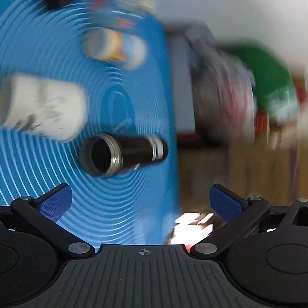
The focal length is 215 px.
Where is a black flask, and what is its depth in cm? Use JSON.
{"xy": [122, 155], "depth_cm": 30.8}
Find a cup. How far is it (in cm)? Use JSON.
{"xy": [41, 106], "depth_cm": 18.2}
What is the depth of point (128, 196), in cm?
43.3
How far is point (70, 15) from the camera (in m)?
0.292
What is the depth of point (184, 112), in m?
0.679
